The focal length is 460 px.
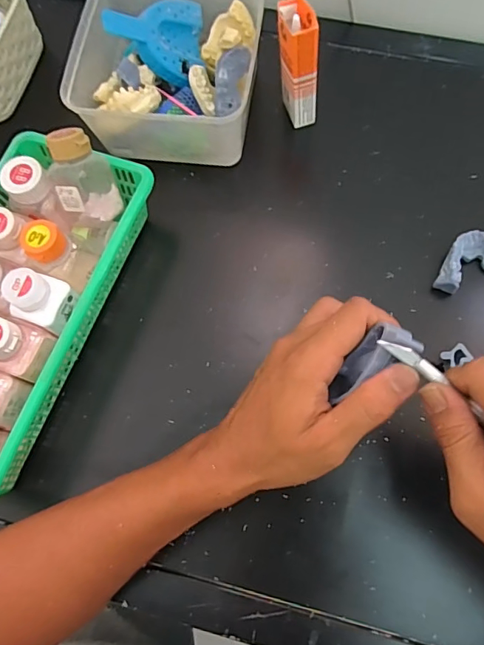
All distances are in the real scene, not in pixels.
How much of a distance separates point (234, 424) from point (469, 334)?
226 mm

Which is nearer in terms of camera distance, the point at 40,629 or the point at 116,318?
the point at 40,629

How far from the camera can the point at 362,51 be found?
19.77 inches

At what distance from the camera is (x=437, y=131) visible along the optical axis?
0.459m

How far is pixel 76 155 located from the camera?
38.2cm

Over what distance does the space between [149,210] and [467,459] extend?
0.351 meters

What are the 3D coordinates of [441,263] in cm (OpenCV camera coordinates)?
(18.2, -5.3, 40.8)

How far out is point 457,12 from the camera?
0.477m

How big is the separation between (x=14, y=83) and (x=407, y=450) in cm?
53.0

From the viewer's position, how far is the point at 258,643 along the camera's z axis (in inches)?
12.40

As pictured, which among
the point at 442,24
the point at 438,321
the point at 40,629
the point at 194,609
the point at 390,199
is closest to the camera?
the point at 40,629

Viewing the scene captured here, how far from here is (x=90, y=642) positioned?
42.7 cm

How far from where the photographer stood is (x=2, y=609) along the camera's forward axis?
276 millimetres

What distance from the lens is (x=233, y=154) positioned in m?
0.454

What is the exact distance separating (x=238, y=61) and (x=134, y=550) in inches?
16.17

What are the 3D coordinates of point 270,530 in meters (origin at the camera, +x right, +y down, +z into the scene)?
(0.022, 0.164, 0.344)

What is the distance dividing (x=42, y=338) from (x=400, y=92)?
41.6 cm

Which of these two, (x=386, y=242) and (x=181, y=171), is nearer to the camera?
(x=386, y=242)

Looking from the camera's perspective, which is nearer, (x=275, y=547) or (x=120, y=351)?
(x=275, y=547)

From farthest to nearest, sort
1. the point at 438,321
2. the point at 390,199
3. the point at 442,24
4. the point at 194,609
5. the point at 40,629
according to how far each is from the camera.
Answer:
the point at 442,24 → the point at 390,199 → the point at 438,321 → the point at 194,609 → the point at 40,629

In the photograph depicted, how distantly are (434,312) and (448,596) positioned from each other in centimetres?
22.7

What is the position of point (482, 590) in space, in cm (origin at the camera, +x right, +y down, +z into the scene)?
(17.9, 19.9, 31.2)

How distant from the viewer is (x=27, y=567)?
28.5 cm
